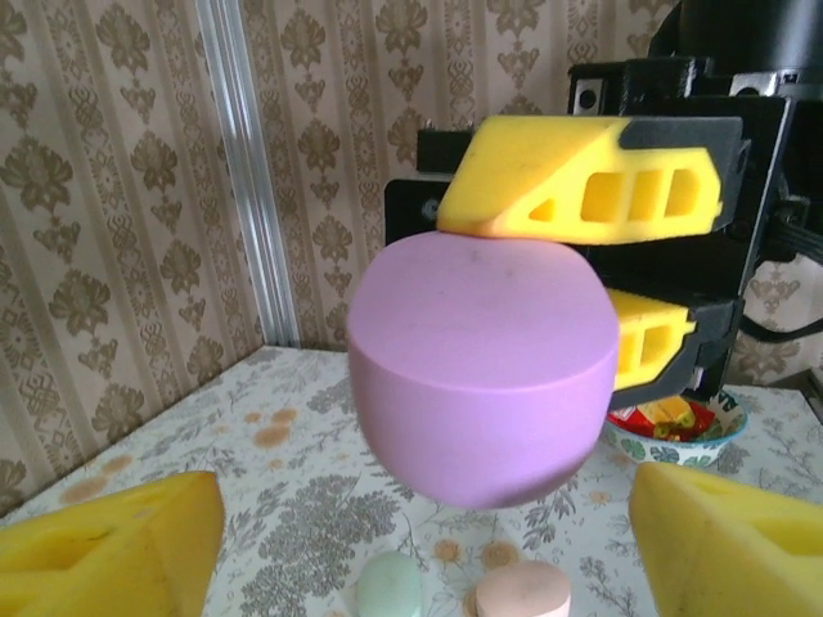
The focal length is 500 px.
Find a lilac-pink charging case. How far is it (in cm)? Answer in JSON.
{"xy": [484, 339], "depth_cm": 6.4}
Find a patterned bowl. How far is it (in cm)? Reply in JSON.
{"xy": [701, 453], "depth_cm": 38.8}
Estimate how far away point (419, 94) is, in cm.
63.0
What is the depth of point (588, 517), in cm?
39.4
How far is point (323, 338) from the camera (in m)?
0.82
